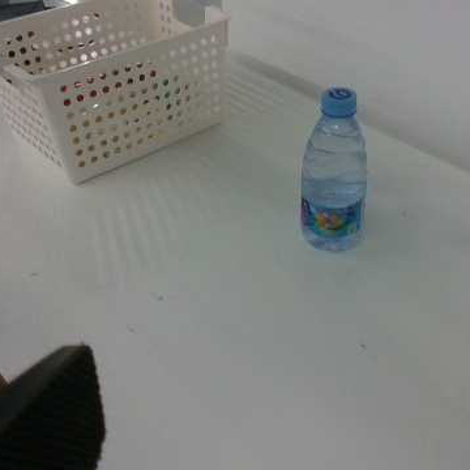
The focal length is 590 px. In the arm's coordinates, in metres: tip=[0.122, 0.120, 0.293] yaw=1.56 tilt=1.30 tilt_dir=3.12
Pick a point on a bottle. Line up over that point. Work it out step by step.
Bottle: pixel (336, 150)
Spot straight below the gripper: below the picture
Error right in the picture: about 0.037 m
Error up in the picture: about 0.408 m
Picture right, in the arm's axes = (cos(yaw), sin(yaw)) = (cos(1.56), sin(1.56)) = (0.011, 1.000)
Picture up, in the arm's axes = (-sin(yaw), cos(yaw)) = (-1.000, 0.011)
Move = error right * picture right + error up * picture up = 0.037 * (0.011, 1.000) + 0.408 * (-1.000, 0.011) = (-0.408, 0.041) m
Goal = tip + move = (0.122, 0.120) + (-0.408, 0.041) = (-0.286, 0.161) m
Length of the move = sqrt((-0.408)^2 + 0.041^2) = 0.410 m
Lined up to begin with (within 0.02 m)? 0.410 >= 0.02, so no
